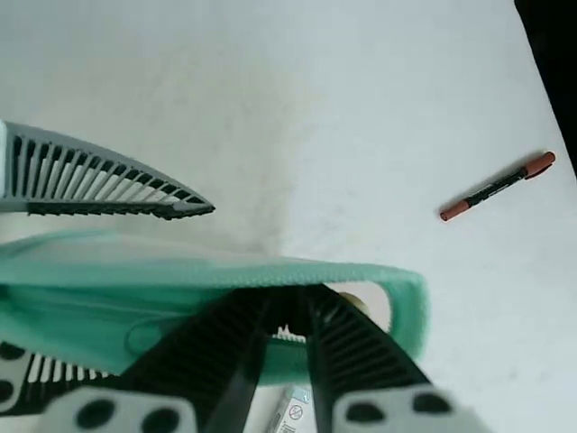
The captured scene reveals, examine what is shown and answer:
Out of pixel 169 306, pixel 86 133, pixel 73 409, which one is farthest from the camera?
pixel 86 133

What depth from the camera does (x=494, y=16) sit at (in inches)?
10.67

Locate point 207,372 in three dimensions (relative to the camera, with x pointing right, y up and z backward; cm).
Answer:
(-1.9, -3.3, -8.6)

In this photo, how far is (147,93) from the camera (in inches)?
9.67

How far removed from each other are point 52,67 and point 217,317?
0.211 m

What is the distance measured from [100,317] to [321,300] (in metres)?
0.060

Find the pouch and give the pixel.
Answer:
(90, 289)

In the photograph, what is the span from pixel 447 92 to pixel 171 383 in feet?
0.843

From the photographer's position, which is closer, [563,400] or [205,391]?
[205,391]

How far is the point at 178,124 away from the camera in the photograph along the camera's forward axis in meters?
0.250

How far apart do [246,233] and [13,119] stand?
15.1 cm

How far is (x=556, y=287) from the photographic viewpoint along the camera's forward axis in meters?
0.307

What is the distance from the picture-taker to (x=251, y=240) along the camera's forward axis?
0.267 metres

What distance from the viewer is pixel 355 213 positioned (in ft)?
0.901

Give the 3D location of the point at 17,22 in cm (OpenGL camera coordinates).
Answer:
(-16.0, 11.2, -23.1)

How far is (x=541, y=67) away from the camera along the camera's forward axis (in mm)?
281

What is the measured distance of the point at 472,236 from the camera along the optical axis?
11.45 inches

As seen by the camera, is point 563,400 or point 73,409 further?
point 563,400
